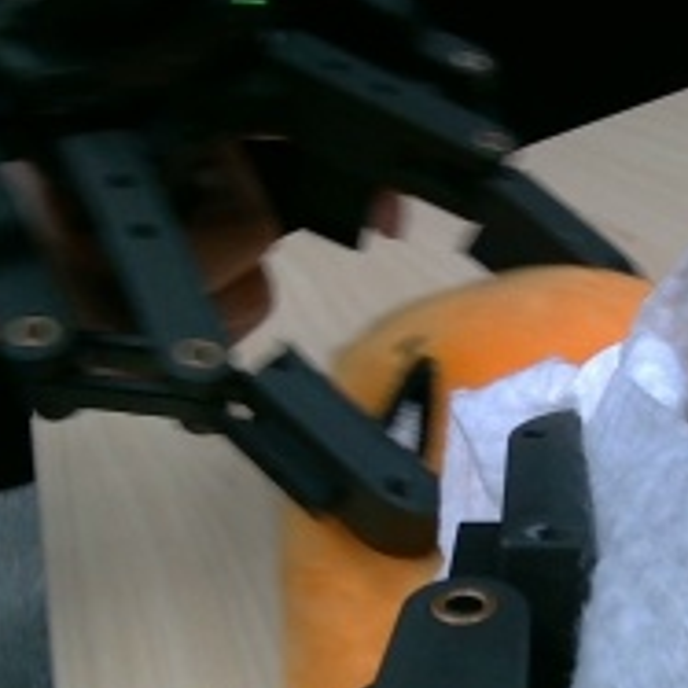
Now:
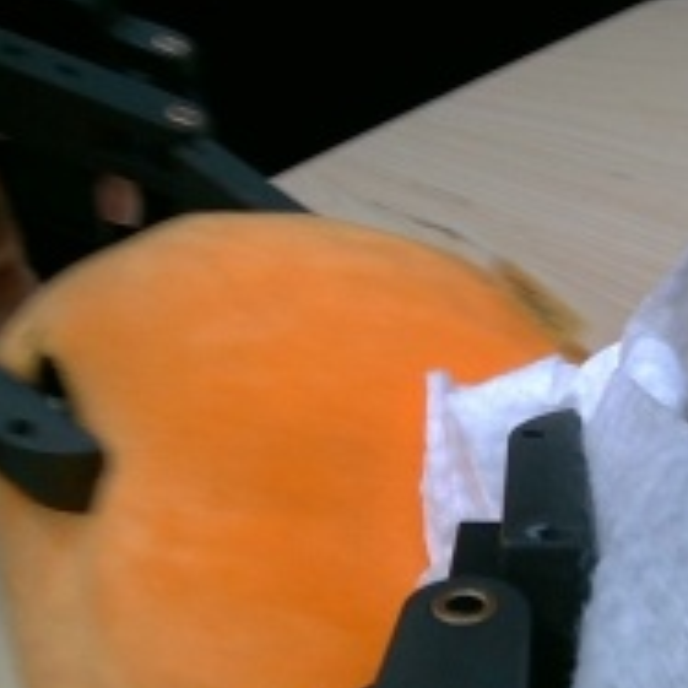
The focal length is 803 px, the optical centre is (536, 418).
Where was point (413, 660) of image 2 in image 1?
on the gripper
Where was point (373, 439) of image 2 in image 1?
out of view
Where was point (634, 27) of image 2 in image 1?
out of view
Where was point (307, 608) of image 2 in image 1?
out of view
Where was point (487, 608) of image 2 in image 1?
on the gripper
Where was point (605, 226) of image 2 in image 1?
out of view
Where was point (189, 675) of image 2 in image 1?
out of view
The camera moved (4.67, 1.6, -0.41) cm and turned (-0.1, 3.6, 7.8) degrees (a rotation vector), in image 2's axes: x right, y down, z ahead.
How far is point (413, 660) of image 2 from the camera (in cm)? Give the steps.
In image 1: it moves with the camera, so can't triangulate
Depth ≈ 6.2 cm
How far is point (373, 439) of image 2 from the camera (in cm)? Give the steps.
In image 1: out of view, so can't triangulate
Depth ≈ 10.4 cm
